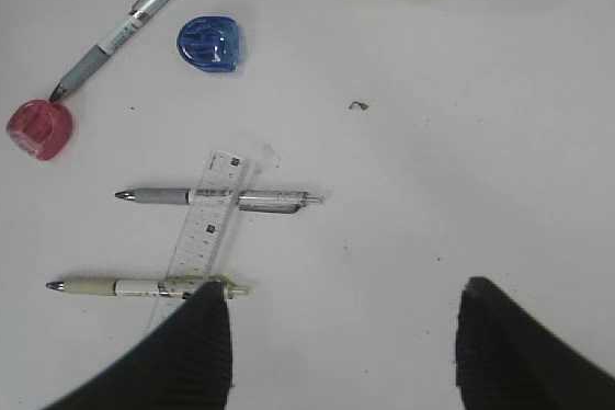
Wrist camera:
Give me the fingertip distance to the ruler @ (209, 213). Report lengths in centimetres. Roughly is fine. 28
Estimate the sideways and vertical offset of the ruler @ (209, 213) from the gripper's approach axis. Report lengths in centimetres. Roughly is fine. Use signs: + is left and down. (+9, +10)
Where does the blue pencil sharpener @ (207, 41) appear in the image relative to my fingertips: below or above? above
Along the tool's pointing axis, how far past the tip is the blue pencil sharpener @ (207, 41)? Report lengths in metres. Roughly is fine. 0.29
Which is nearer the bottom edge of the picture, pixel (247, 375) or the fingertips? pixel (247, 375)
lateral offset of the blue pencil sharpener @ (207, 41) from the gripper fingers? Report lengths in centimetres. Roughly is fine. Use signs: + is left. +9
